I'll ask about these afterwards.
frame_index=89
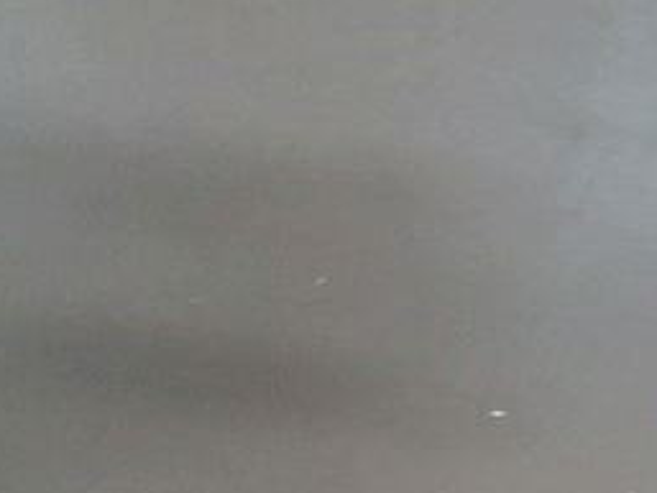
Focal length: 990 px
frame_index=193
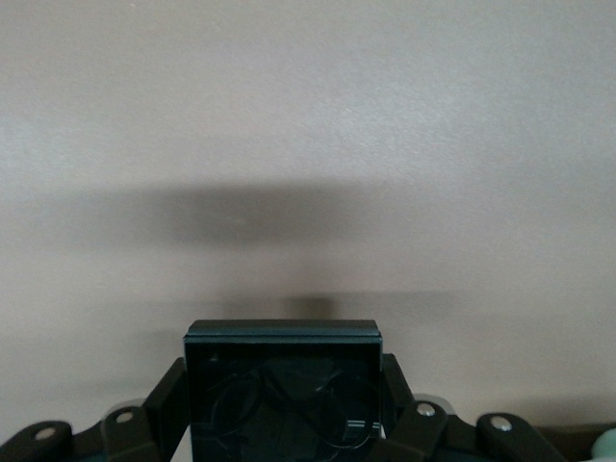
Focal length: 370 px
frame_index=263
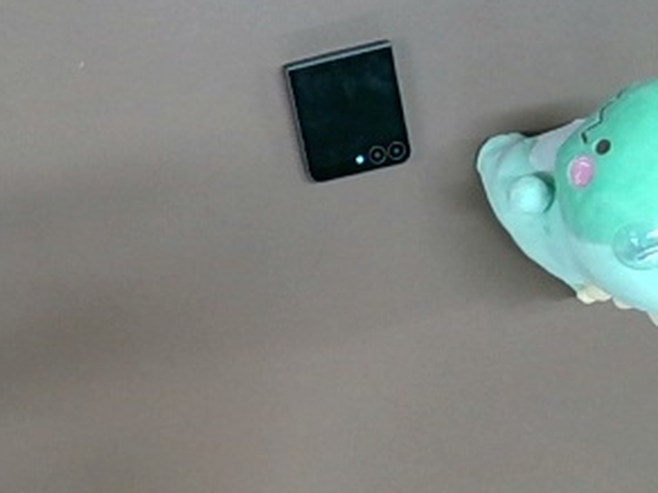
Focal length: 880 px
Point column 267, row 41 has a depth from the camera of 58.4 cm.
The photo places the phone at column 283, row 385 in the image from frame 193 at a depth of 13.2 cm.
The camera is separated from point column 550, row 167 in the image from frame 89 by 41.3 cm.
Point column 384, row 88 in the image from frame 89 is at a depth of 42.0 cm.
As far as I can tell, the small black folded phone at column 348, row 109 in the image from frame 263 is 59.7 cm from the camera.
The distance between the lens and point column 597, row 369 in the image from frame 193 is 18.3 cm.
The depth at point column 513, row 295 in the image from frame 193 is 17.8 cm.
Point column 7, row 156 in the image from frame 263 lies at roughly 57.8 cm from the camera.
